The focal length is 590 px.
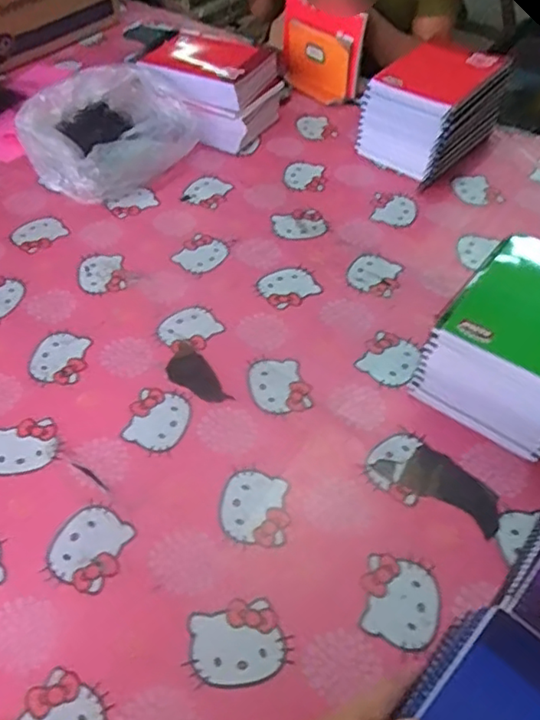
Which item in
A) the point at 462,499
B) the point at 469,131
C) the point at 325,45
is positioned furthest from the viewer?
the point at 325,45

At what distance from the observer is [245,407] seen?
702 mm

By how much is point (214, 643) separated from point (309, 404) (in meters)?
0.282

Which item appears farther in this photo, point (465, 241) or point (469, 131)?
point (469, 131)

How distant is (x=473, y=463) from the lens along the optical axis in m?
0.647

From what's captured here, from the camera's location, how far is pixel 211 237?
909 millimetres

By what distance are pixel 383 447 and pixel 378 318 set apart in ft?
0.674

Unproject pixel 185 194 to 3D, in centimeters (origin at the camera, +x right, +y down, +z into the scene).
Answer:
(-14.1, -27.6, 98.6)

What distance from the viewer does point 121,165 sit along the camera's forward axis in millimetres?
947

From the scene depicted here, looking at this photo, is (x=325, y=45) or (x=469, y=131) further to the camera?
(x=325, y=45)

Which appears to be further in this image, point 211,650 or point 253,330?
point 253,330

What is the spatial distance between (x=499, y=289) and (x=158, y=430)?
40.8 cm

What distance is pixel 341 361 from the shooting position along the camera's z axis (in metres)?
0.748

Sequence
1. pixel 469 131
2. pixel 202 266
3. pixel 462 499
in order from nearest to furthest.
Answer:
pixel 462 499 → pixel 202 266 → pixel 469 131

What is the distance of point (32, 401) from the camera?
0.703m

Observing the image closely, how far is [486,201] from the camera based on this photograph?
3.204ft

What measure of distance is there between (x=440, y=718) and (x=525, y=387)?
32.6cm

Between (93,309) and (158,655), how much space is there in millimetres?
458

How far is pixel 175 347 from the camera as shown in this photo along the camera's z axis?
765mm

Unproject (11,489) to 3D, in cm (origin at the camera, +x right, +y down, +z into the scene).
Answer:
(-27.8, 13.9, 63.2)

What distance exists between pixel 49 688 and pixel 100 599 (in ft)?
0.264

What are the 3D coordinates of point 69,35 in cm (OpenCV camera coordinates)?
(-47.0, -75.9, 137.4)

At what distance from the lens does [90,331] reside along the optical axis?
77.6cm
